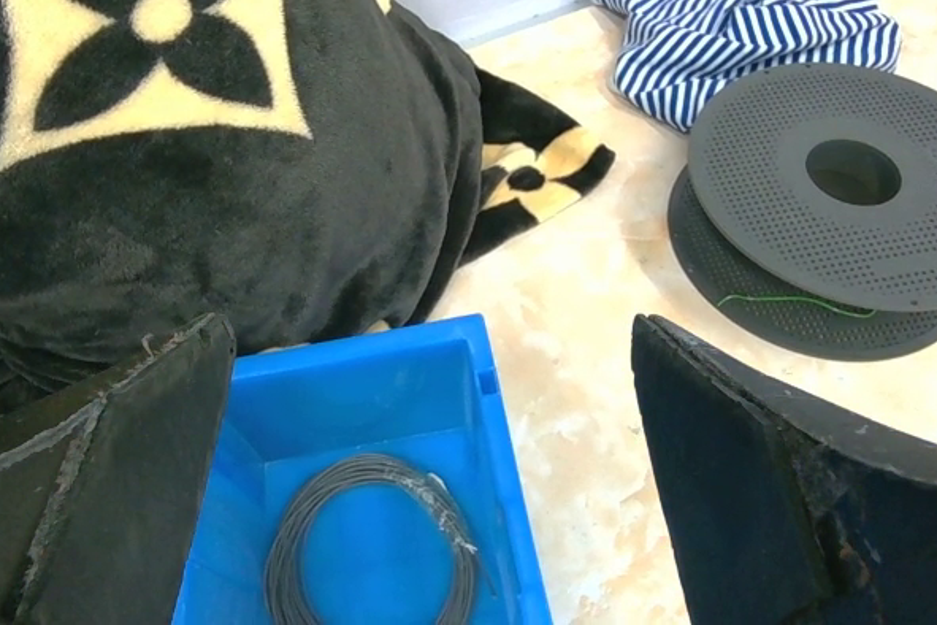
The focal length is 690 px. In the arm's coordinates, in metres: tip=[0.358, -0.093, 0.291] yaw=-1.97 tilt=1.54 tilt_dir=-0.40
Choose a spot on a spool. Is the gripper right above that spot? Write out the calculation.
Spool: pixel (855, 211)
Going straight down, the gripper lands at: (486, 597)
Offset right in the picture ≈ 0.232 m
Offset up in the picture ≈ 0.191 m
Picture right, in the arm's axes = (cos(yaw), sin(yaw)) = (cos(-1.97), sin(-1.97)) = (-0.389, -0.921)
Picture up, in the arm's axes = (-sin(yaw), cos(yaw)) = (0.921, -0.389)
Move = offset right × picture right + offset up × picture up = 0.232 × (-0.389, -0.921) + 0.191 × (0.921, -0.389) = (0.086, -0.288) m
Goal = tip + move = (0.358, -0.093) + (0.086, -0.288) = (0.444, -0.381) m
Distance to move = √(0.086² + (-0.288)²) = 0.301 m
Lined up (within 0.02 m)? 0.301 ≥ 0.02, so no
